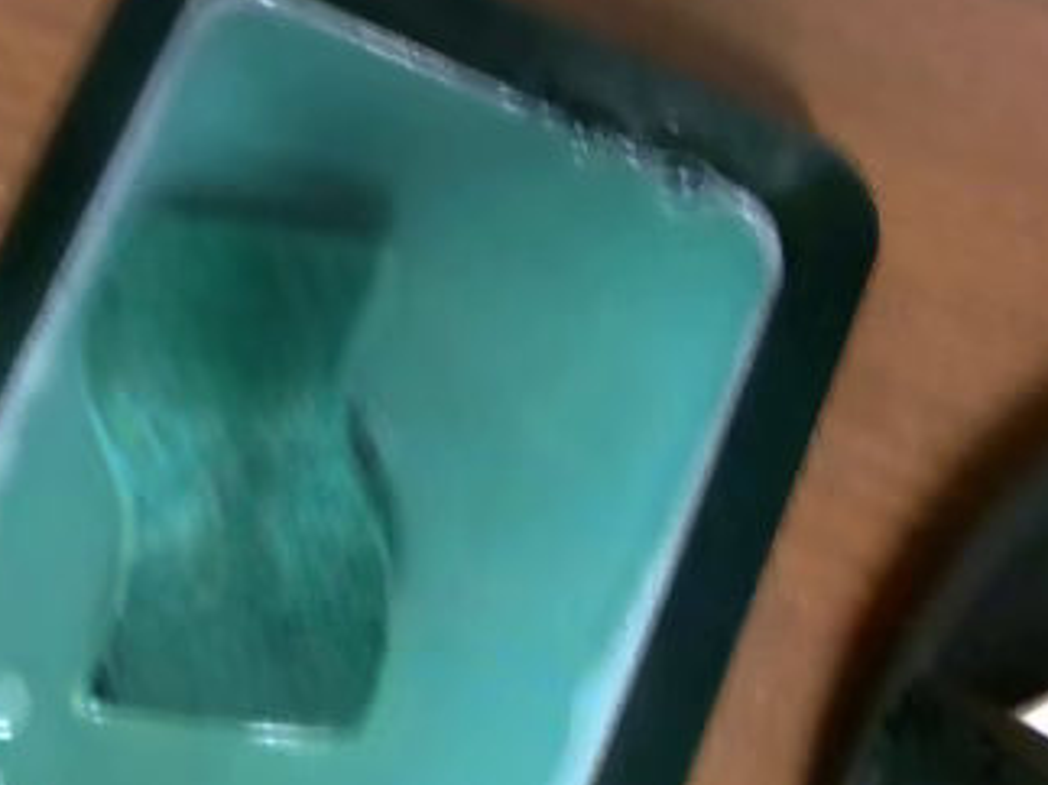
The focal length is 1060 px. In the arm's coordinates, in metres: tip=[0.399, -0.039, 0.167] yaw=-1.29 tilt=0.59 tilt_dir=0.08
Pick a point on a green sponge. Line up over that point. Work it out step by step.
Green sponge: at (248, 471)
Going straight down, the gripper lands at: (307, 572)
Offset right in the picture: about -0.015 m
Offset up in the picture: about 0.024 m
Picture right, in the arm's axes = (cos(yaw), sin(yaw)) = (cos(-1.29), sin(-1.29)) = (0.277, -0.961)
Picture up, in the arm's axes = (-sin(yaw), cos(yaw)) = (0.961, 0.277)
Move = offset right * picture right + offset up * picture up = -0.015 * (0.277, -0.961) + 0.024 * (0.961, 0.277) = (0.019, 0.021) m
Goal = tip + move = (0.399, -0.039) + (0.019, 0.021) = (0.418, -0.018) m
Length of the move = sqrt(0.019^2 + 0.021^2) = 0.028 m
Lined up to begin with (within 0.02 m)? 0.028 >= 0.02, so no
